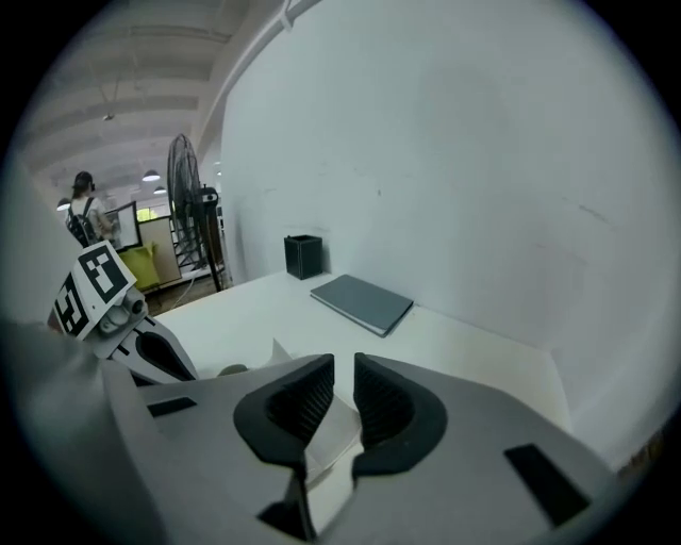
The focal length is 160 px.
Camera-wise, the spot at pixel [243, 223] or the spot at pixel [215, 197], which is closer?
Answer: The spot at pixel [215, 197] is closest.
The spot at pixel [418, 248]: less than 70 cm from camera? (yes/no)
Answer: yes
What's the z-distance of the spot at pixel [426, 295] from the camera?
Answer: The spot at pixel [426, 295] sits about 37.0 cm away.
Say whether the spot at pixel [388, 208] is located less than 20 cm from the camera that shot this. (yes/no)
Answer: no
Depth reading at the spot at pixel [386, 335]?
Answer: 29.6 cm.
